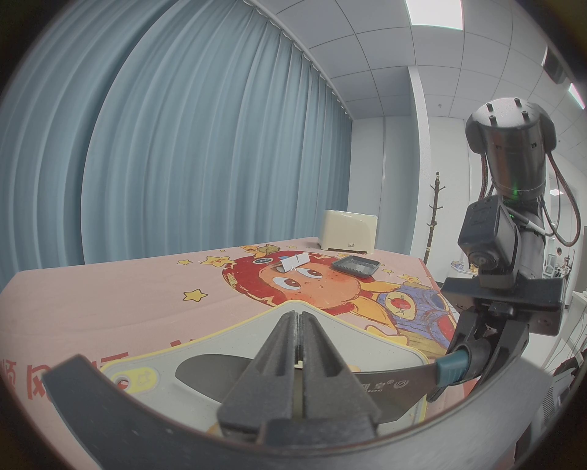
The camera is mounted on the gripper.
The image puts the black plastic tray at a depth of 0.417 meters.
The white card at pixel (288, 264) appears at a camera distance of 0.361 meters.
